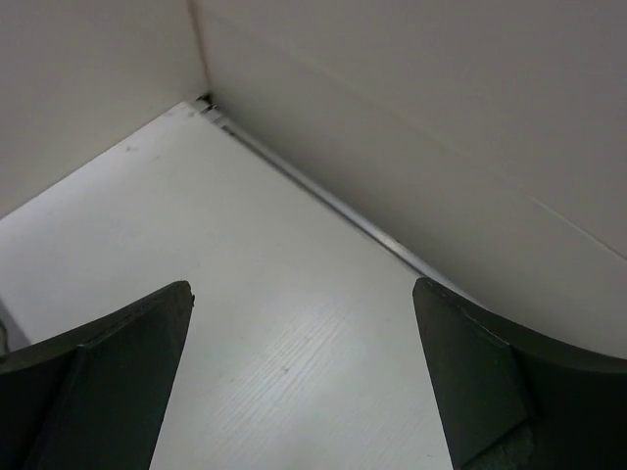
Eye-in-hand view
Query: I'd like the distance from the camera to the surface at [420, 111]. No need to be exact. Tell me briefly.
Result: 0.36 m from the camera.
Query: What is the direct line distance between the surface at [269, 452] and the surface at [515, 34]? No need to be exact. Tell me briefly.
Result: 0.40 m
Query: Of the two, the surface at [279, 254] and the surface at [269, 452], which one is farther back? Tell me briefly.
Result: I'd go with the surface at [279, 254].
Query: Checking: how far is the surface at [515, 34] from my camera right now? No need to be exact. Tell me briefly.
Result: Depth: 0.26 m.
